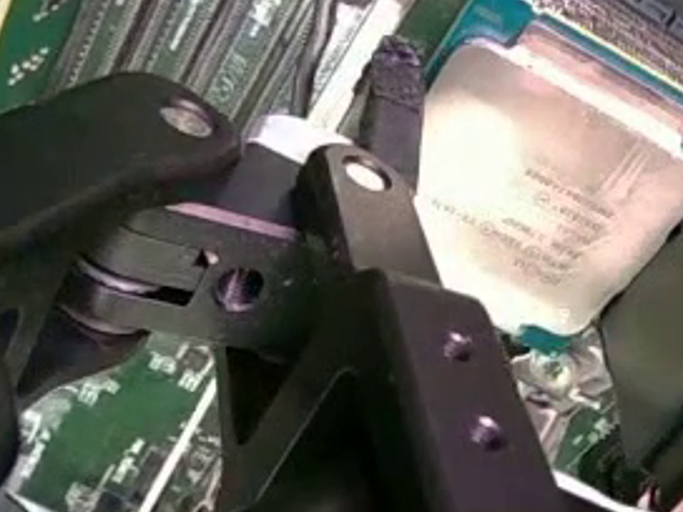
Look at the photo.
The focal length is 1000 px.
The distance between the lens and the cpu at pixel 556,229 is 148 mm.
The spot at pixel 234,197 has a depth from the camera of 106 mm.
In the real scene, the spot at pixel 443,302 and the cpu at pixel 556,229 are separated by 64 mm, point to point.
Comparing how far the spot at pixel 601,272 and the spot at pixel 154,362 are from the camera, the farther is the spot at pixel 154,362.
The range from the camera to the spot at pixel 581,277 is 152 mm.
